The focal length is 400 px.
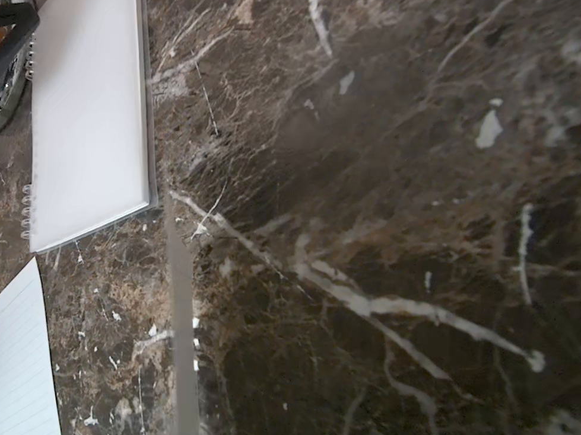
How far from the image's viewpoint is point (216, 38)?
8.72 inches

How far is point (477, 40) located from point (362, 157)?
4.9 centimetres

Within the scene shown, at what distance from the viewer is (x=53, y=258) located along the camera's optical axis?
28.0 centimetres

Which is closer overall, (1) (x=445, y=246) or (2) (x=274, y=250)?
(1) (x=445, y=246)

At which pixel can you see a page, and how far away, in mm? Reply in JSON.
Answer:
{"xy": [19, 404], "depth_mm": 276}

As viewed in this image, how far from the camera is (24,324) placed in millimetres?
288

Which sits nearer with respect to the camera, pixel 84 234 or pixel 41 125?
pixel 84 234

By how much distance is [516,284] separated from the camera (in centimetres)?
14.2

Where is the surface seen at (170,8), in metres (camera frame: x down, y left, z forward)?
(-0.124, 0.076, 0.247)

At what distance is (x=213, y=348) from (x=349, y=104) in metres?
0.120

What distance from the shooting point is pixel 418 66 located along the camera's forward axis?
6.54 inches

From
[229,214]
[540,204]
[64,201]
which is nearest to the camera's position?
[540,204]

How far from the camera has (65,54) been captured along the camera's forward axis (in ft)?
0.995

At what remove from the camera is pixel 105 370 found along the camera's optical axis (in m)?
0.229

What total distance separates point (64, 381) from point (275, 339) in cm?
17.8

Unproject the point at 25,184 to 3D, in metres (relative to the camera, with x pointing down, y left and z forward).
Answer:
(-0.030, 0.242, 0.321)

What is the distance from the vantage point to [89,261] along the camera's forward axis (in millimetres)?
253
